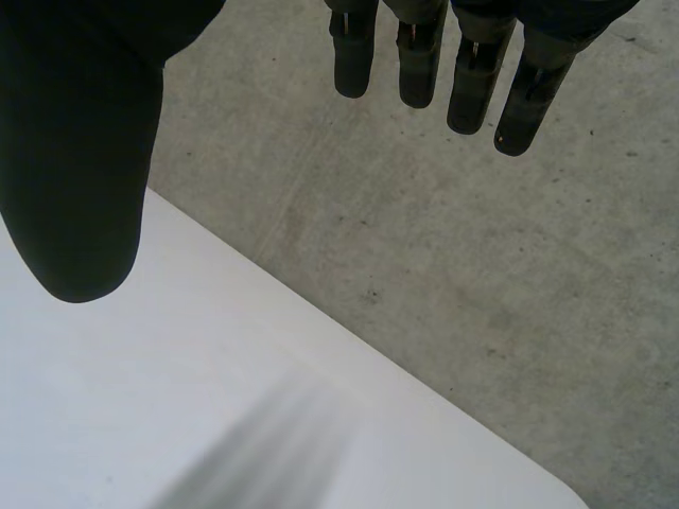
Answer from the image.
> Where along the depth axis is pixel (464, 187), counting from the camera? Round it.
Roughly 62 centimetres.
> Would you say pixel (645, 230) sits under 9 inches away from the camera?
No.
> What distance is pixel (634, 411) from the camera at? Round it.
Roughly 59 centimetres.
